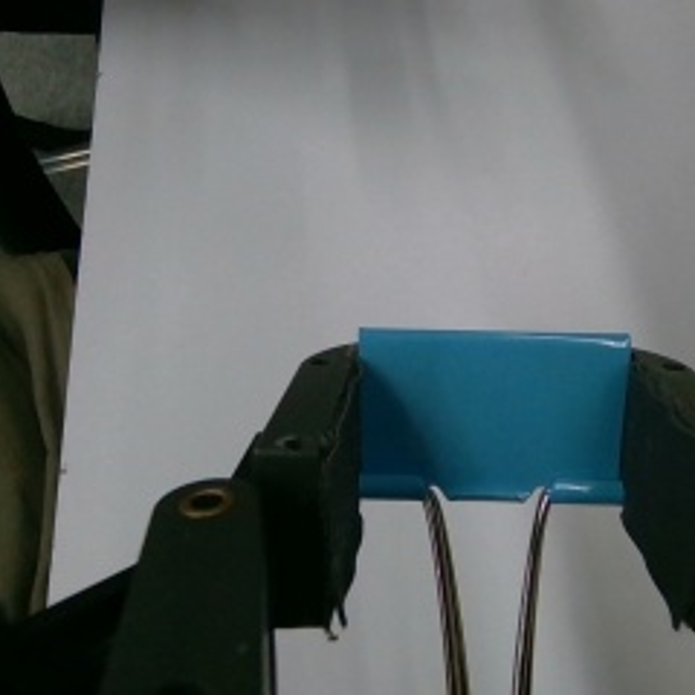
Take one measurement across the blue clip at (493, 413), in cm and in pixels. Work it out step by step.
Physical size: about 2.3 cm
Endpoints: (492, 498), (495, 333)
Size in pixels = sqrt((495 - 492)^2 + (498 - 333)^2) = 165 px
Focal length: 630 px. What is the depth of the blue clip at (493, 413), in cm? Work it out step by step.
Depth = focal length * physical size / size in pixels = 630 * 2.3 / 165 = 8.8 cm
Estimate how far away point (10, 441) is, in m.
0.283
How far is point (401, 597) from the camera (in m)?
0.184
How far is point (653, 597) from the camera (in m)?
0.174
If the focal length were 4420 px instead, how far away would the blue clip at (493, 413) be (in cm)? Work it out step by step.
Depth = focal length * physical size / size in pixels = 4420 * 2.3 / 165 = 61.6 cm
